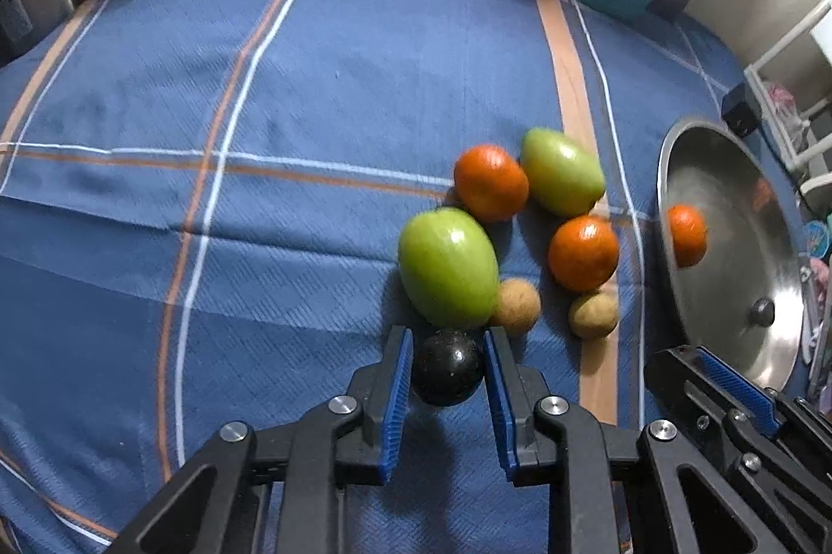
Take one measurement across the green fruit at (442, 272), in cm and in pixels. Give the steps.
Real size ≈ 3.8 cm
Edges: (401, 283), (497, 258)
Size in the image = √((497 - 401)² + (283 - 258)²) = 99 px
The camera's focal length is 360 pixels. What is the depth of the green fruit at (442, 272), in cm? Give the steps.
Depth = focal length · real size / size in the image = 360 · 3.8 / 99 = 13.8 cm
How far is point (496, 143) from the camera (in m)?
0.194
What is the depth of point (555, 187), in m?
0.168
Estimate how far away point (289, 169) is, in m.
0.162
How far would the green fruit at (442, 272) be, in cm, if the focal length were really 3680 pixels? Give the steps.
Depth = focal length · real size / size in the image = 3680 · 3.8 / 99 = 141.3 cm
